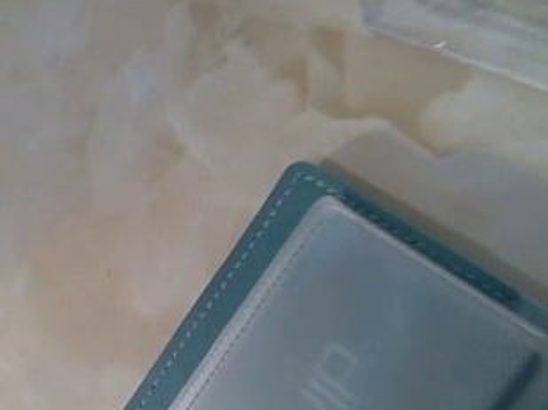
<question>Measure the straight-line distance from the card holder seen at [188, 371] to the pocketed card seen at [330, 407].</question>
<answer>Roughly 36 millimetres.</answer>
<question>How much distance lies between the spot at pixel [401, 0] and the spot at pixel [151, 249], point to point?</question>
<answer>It comes to 85 millimetres.</answer>
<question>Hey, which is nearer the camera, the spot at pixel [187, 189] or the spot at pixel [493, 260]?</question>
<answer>Going with the spot at pixel [493, 260].</answer>
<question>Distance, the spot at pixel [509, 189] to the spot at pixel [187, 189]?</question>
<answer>Around 76 millimetres, point to point.</answer>
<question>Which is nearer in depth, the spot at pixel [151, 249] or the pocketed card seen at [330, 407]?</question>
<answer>The pocketed card seen at [330, 407], it seems.</answer>
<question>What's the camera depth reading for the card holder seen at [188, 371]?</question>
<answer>Maybe 163 millimetres.</answer>
